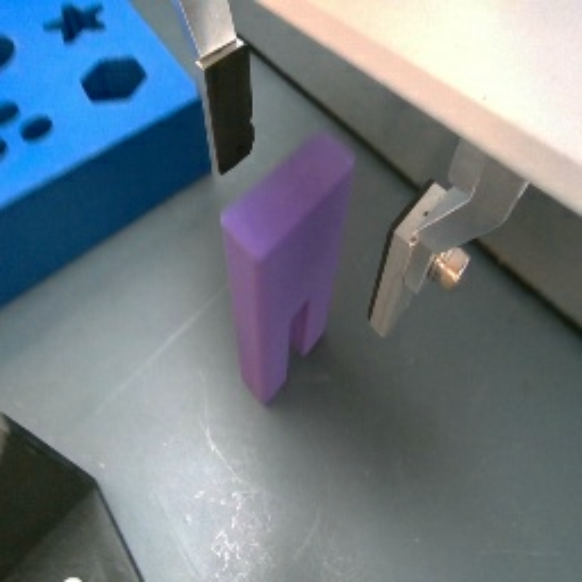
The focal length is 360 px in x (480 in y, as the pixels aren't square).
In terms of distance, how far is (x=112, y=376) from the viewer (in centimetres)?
20.2

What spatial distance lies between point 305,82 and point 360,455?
237 mm

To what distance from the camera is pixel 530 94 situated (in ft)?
0.183

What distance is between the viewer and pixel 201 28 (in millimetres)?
131

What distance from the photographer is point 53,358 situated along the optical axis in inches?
8.09

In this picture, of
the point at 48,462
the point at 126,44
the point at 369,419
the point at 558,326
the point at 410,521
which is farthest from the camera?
the point at 126,44

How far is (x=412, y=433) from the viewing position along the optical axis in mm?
193

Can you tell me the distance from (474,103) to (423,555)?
0.165 m

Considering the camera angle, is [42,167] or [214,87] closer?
[214,87]

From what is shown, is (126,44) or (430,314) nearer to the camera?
(430,314)

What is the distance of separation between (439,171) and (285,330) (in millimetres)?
163

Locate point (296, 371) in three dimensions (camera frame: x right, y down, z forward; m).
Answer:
(0.007, 0.035, 0.206)

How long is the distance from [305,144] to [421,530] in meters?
0.148

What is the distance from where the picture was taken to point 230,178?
0.890 feet

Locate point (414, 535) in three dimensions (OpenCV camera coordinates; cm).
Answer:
(6.4, 9.0, 17.2)

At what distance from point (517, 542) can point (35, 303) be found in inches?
11.34

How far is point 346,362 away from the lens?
0.209 m

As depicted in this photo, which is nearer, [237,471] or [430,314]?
[237,471]

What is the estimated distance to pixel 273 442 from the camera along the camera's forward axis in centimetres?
18.9

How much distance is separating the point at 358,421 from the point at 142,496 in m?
0.116

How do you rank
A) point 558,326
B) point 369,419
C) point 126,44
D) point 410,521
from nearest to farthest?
point 410,521 → point 369,419 → point 558,326 → point 126,44

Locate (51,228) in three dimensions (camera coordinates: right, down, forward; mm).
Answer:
(-141, -28, 212)

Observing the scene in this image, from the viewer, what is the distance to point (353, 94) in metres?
0.285
